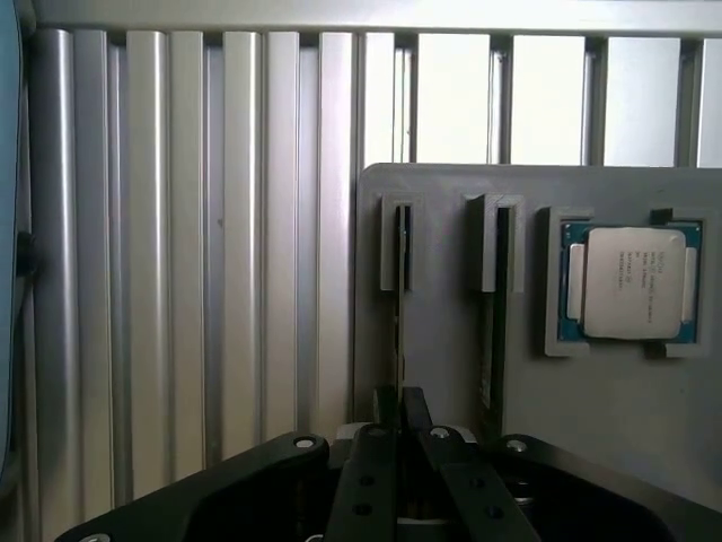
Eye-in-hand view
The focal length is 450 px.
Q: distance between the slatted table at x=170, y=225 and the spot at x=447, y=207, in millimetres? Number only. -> 116
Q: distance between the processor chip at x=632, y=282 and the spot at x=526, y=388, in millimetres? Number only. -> 58
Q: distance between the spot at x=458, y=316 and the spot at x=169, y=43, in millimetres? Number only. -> 166
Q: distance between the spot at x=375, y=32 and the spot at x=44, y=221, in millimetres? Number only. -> 161
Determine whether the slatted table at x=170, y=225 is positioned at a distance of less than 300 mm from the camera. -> Yep.
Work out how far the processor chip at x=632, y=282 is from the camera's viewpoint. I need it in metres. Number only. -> 0.166
